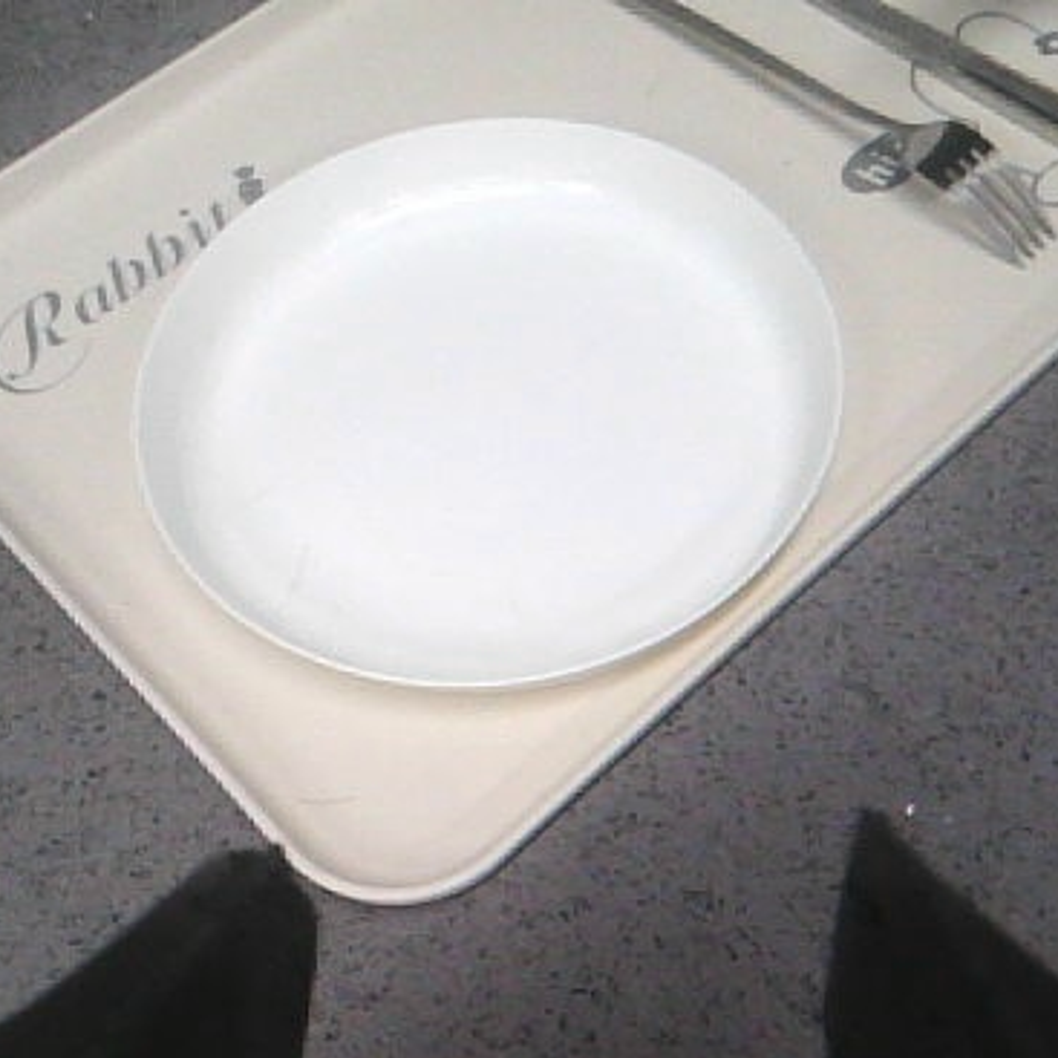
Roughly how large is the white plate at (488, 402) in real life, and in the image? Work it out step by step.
Real size ≈ 18.2 cm
Opposite edges: (139, 402), (837, 402)
Apparent size = 837 − 139 = 698 px
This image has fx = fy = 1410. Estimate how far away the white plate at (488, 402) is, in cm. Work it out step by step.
Distance = focal length × real size / apparent size = 1410 × 18.2 / 698 = 36.8 cm
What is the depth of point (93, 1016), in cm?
8.7
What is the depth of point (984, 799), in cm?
32.5
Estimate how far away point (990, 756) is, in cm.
33.0
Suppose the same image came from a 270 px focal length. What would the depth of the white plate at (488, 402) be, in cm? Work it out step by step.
Distance = focal length × real size / apparent size = 270 × 18.2 / 698 = 7.0 cm
